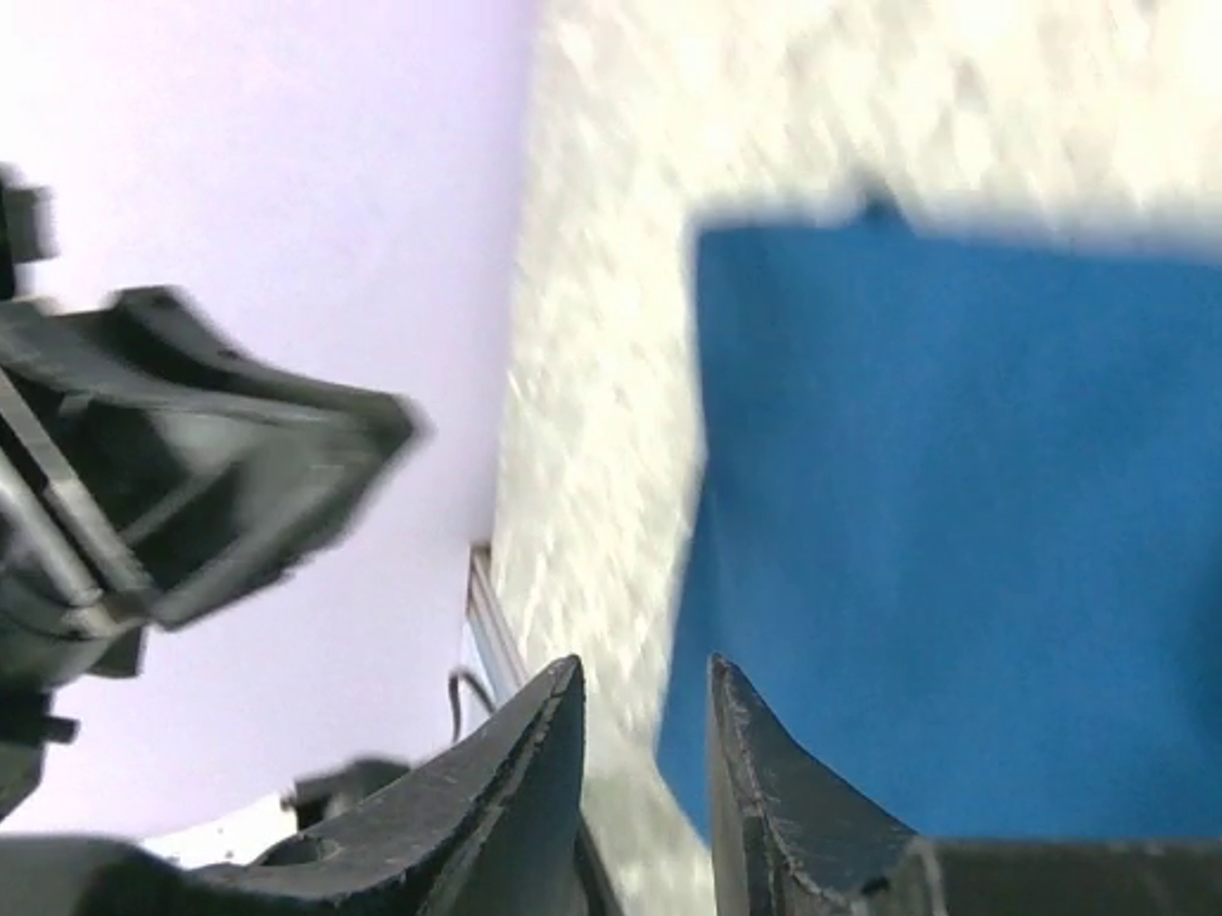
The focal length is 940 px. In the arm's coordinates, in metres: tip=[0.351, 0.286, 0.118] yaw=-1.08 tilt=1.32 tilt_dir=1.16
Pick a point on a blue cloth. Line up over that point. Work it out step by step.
Blue cloth: at (1049, 546)
Where the gripper would land: (1080, 656)
Gap right in the picture ≈ -0.008 m
Gap up in the picture ≈ 0.021 m
Picture right, in the arm's axes = (cos(yaw), sin(yaw)) = (cos(-1.08), sin(-1.08)) = (0.471, -0.882)
Picture up, in the arm's axes = (-sin(yaw), cos(yaw)) = (0.882, 0.471)
Move = gap right × picture right + gap up × picture up = -0.008 × (0.471, -0.882) + 0.021 × (0.882, 0.471) = (0.015, 0.017) m
Goal = tip + move = (0.351, 0.286) + (0.015, 0.017) = (0.366, 0.303) m
Distance to move = √(0.015² + 0.017²) = 0.023 m
Already lined up (within 0.02 m)? 0.023 ≥ 0.02, so no
